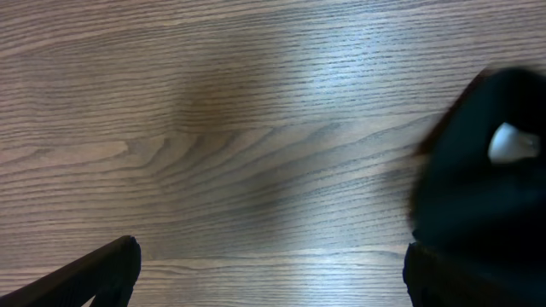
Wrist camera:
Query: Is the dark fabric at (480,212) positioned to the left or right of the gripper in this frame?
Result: right
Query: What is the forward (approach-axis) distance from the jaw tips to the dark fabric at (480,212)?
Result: roughly 12.2 centimeters
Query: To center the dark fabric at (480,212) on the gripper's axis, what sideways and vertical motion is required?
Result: right by 18.1 centimeters / down by 7.9 centimeters
